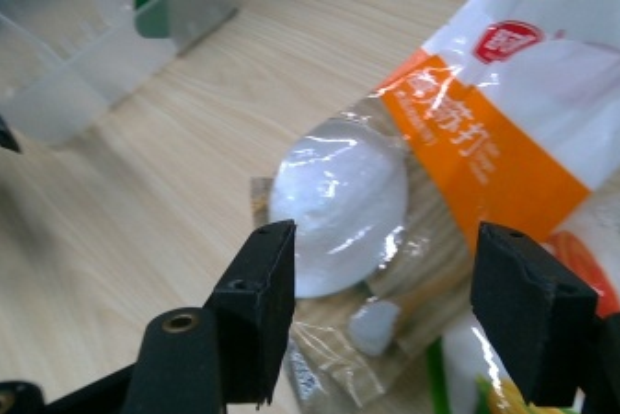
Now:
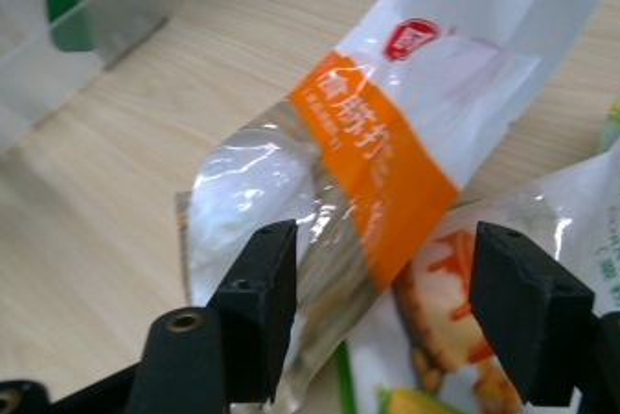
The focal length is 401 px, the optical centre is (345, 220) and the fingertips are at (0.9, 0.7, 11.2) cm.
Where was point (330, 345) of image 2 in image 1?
[428, 333]
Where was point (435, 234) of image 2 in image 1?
[551, 232]
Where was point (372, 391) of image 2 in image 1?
[471, 379]
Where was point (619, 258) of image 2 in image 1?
out of view
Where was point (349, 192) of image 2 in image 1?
[445, 187]
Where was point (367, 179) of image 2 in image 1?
[466, 175]
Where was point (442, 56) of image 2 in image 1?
[550, 59]
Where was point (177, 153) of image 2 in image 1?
[249, 140]
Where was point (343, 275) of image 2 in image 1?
[443, 266]
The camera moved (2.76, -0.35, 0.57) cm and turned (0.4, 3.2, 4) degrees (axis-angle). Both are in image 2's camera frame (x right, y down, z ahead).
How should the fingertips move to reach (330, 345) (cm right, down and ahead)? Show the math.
Same point in image 1: (428, 333)
Lens distortion: small
With the camera's turn undone = (428, 333) rotated by (-0.4, -3.2, -4) degrees = (413, 330)
Parallax in x = 413 - 330 = 83 px
Pixels from centre = 413 - 345 = 68 px
Depth = (focal length * move right - pixels from centre * move ahead) / parallax = (401 * 2.76 - 68 * 0.57) / 83 = (1106.76 - 38.76) / 83 = 1068 / 83 = 12.9 cm
Right of the camera = (x - centre x) * depth / focal length = (330 - 345) * 12.9 / 401 = -0.5 cm
Down from the camera = (y - centre y) * depth / focal length = (345 - 220) * 12.9 / 401 = 4.0 cm
Offset = (right, down, depth) - fingertips = (-0.5, 4.0, 12.9) - (0.9, 0.7, 11.2) = (-1.4, 3.3, 1.7) cm
Would closing now pinch that exact spot? no
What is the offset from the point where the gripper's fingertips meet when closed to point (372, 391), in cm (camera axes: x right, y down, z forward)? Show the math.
Same point in image 1: (471, 379)
Lens distortion: small
With the camera's turn undone = (471, 379) rotated by (-0.4, -3.2, -4) degrees = (458, 371)
Parallax in x = 458 - 372 = 86 px
Pixels from centre = 458 - 345 = 113 px
Depth = (focal length * move right - pixels from centre * move ahead) / parallax = (401 * 2.76 - 113 * 0.57) / 86 = (1106.76 - 64.41) / 86 = 1042.35 / 86 = 12.1 cm
Right of the camera = (x - centre x) * depth / focal length = (372 - 345) * 12.1 / 401 = 0.8 cm
Down from the camera = (y - centre y) * depth / focal length = (391 - 220) * 12.1 / 401 = 5.2 cm
Offset = (right, down, depth) - fingertips = (0.8, 5.2, 12.1) - (0.9, 0.7, 11.2) = (-0.1, 4.5, 0.9) cm
Would closing now pinch that exact spot? no
